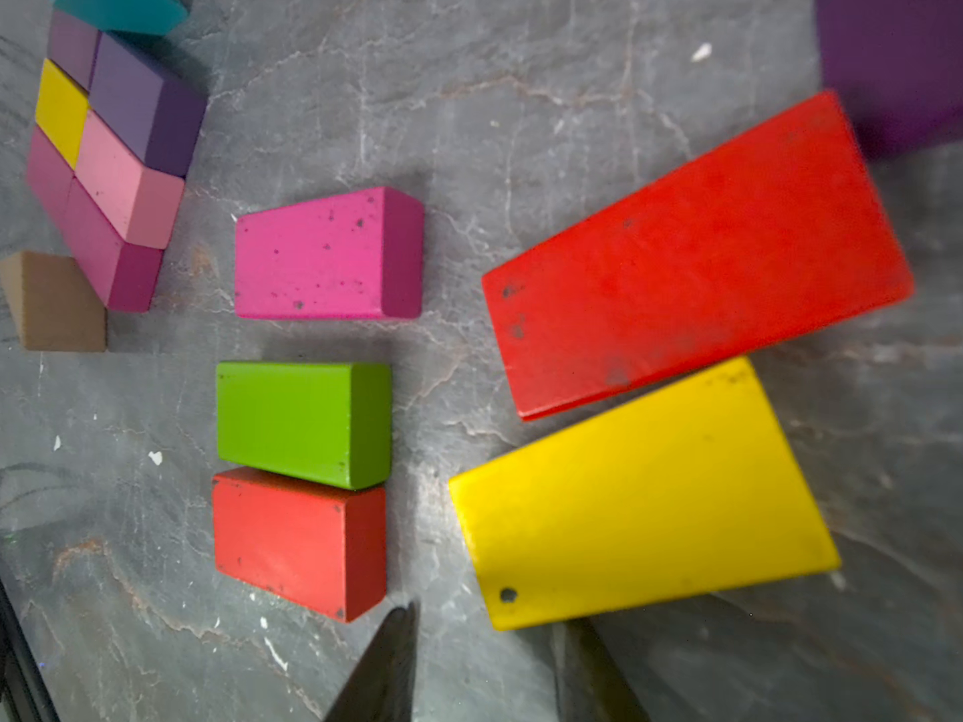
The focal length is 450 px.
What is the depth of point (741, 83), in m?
0.079
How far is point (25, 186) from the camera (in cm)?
27.6
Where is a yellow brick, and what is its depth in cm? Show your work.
Pixel: (641, 492)
Edges: (479, 584), (795, 460)
Apparent size = sqrt((795 - 479)**2 + (584 - 460)**2) = 339 px
True size ~ 6.0 cm
Distance = focal length * true size / apparent size = 450 * 6.0 / 339 = 8.0 cm
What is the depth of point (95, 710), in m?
0.229
